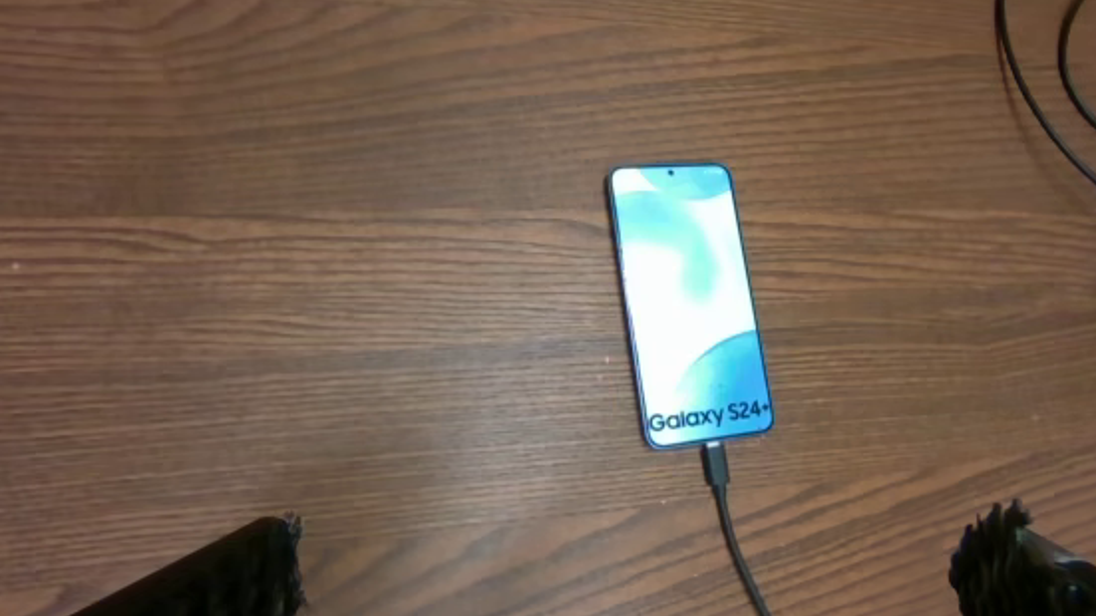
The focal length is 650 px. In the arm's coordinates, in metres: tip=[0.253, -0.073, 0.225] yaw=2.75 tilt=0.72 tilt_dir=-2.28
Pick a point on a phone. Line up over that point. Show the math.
Phone: pixel (677, 229)
Where the gripper would land: (475, 497)
Error right in the image: about 0.103 m
Error up in the image: about 0.149 m
Image right, in the arm's axes = (cos(yaw), sin(yaw)) = (cos(2.75), sin(2.75)) = (-0.924, 0.382)
Image up, in the arm's axes = (-sin(yaw), cos(yaw)) = (-0.382, -0.924)
Move = error right * image right + error up * image up = 0.103 * (-0.924, 0.382) + 0.149 * (-0.382, -0.924) = (-0.152, -0.098) m
Target = tip + move = (0.253, -0.073) + (-0.152, -0.098) = (0.101, -0.171) m
Length of the move = sqrt((-0.152)^2 + (-0.098)^2) = 0.181 m
Already lined up (within 0.02 m)? 0.181 >= 0.02, so no
